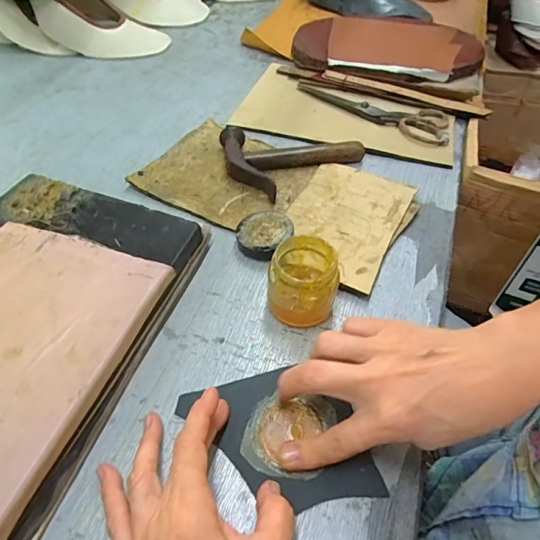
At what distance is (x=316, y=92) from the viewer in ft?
2.07

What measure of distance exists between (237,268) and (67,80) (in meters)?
0.47

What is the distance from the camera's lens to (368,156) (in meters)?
0.54

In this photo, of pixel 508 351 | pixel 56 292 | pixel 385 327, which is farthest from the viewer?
pixel 56 292

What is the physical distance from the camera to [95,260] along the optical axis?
1.206 ft

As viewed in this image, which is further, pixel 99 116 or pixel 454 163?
pixel 99 116

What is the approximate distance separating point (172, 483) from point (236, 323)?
6.08 inches

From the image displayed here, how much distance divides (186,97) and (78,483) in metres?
0.53

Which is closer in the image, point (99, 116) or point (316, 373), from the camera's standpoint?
point (316, 373)

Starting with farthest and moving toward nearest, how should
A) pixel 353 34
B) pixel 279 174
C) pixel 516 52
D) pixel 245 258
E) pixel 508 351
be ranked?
1. pixel 516 52
2. pixel 353 34
3. pixel 279 174
4. pixel 245 258
5. pixel 508 351

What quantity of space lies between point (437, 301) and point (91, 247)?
0.32m

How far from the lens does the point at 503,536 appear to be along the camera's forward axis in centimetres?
31.8

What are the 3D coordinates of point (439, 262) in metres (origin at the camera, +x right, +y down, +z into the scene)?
(0.173, -0.008, 0.430)

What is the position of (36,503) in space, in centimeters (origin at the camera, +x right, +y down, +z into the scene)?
(-15.0, 14.9, 27.0)

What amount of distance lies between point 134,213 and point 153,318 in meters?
0.11

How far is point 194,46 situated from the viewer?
0.75 meters

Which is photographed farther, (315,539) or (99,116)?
(99,116)

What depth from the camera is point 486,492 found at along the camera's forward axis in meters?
0.36

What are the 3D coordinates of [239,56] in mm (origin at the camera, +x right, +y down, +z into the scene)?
(-53, -371, 733)

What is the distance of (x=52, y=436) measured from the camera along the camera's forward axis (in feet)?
0.90

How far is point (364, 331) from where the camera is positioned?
0.979 ft

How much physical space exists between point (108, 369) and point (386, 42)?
0.71m

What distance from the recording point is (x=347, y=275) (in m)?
0.40
